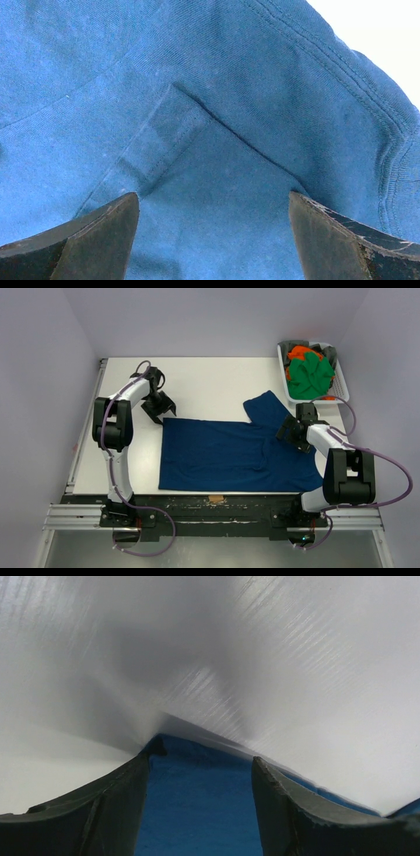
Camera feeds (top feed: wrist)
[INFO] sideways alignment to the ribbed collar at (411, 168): right by 0.101 m
